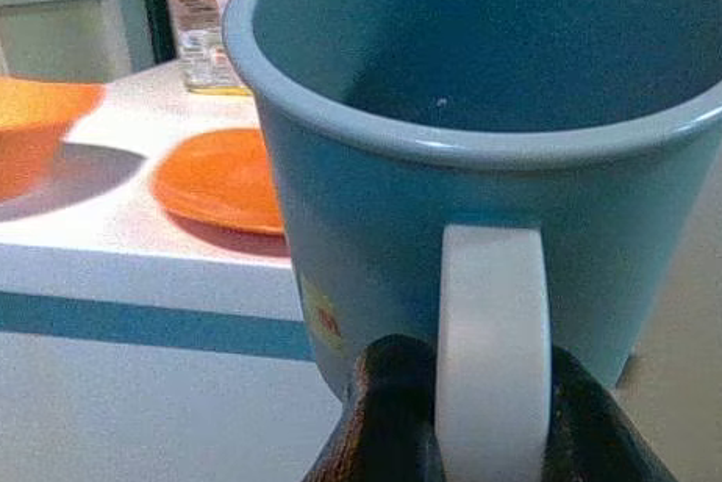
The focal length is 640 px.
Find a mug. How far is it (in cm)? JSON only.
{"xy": [535, 227], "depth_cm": 8.3}
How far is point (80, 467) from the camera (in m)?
0.443
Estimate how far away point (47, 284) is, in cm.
35.8
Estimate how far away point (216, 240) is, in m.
0.350
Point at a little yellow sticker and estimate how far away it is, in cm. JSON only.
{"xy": [319, 312], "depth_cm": 12.1}
